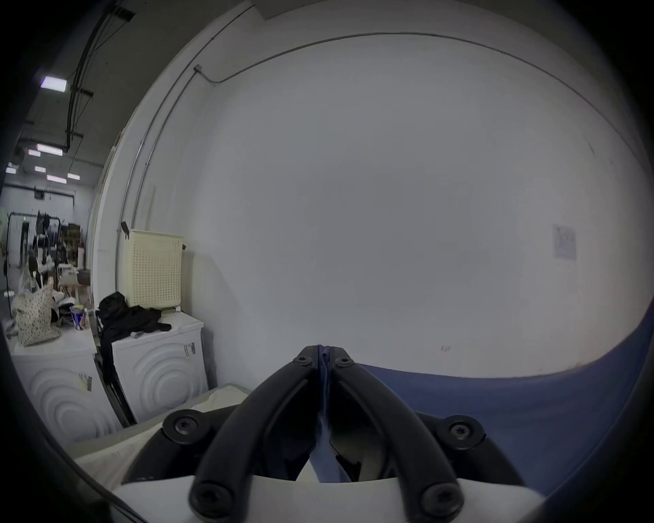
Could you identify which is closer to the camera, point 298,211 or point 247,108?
point 298,211

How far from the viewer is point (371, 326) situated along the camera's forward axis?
0.75 metres

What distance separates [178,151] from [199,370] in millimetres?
1839

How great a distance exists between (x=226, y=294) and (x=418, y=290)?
99.5 centimetres

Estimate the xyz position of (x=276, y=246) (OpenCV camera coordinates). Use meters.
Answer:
(-0.242, -0.079, 0.904)

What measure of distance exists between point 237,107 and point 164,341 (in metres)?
1.66

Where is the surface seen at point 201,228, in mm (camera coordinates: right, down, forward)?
(-851, -227, 1123)

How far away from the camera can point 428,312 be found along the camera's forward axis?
2.220 feet

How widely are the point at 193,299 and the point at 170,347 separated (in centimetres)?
47.1

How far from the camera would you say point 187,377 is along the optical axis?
2.560 feet

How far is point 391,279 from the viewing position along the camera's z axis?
2.394 feet

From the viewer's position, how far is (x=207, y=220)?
1.10 m

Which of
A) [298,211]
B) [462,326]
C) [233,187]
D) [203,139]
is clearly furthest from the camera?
[203,139]

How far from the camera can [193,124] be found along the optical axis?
4.255 feet

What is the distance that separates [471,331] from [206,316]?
1.44 meters

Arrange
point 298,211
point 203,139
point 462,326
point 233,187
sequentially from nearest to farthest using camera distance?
point 462,326, point 298,211, point 233,187, point 203,139

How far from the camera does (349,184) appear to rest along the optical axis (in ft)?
2.60

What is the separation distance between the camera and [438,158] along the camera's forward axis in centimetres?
66.9

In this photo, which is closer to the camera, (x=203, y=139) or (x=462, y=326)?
(x=462, y=326)

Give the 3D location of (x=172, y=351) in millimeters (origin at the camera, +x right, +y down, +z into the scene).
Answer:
(-798, 460, 718)

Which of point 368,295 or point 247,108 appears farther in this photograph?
point 247,108

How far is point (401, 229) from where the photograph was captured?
2.371ft

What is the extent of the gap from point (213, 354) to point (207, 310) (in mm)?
302
